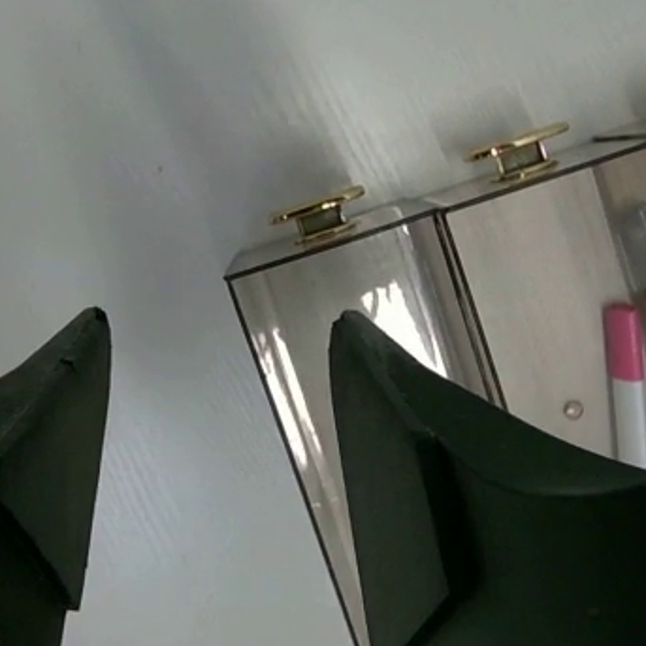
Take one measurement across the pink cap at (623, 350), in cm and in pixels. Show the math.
True size ≈ 3.3 cm
Edge pixels: (620, 303), (626, 380)
Size in pixels = √((626 − 620)² + (380 − 303)²) = 77 px
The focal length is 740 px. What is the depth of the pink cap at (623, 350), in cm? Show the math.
Depth = focal length × true size / size in pixels = 740 × 3.3 / 77 = 31.7 cm
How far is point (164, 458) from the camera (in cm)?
33.7
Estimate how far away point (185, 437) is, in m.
0.34
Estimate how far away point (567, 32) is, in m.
0.31
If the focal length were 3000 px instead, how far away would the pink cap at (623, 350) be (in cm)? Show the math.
Depth = focal length × true size / size in pixels = 3000 × 3.3 / 77 = 128.6 cm
